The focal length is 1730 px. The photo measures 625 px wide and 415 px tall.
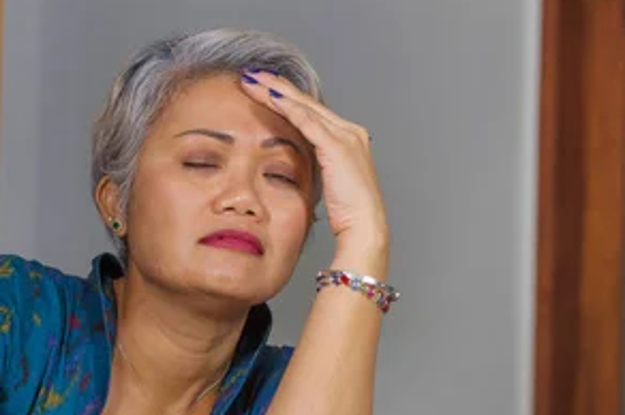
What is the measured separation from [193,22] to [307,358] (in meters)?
2.67

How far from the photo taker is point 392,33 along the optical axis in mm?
4269

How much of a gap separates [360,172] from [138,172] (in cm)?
24

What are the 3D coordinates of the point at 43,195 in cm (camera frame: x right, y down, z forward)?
(-66, -3, 424)

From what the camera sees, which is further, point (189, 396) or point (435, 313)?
point (435, 313)

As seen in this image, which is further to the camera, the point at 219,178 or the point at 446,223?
the point at 446,223

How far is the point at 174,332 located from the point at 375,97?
2.49m

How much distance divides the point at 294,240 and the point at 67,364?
0.86 feet

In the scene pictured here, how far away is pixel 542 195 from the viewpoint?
4.67 m

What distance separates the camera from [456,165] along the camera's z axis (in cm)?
440

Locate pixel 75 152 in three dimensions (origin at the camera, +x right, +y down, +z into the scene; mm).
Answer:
(-586, -135, 4286)

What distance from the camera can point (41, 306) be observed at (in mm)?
1762

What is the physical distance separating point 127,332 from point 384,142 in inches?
96.5

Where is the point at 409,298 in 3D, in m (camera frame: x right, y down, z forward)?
(0.24, 0.22, 4.25)

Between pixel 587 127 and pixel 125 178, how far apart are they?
10.1 ft

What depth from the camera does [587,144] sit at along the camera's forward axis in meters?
4.74

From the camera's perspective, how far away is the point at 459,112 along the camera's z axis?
4436 millimetres

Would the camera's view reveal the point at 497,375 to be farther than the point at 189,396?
Yes

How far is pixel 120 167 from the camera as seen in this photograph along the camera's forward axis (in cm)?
183

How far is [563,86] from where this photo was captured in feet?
15.4

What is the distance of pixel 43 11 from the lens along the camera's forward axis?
4340mm
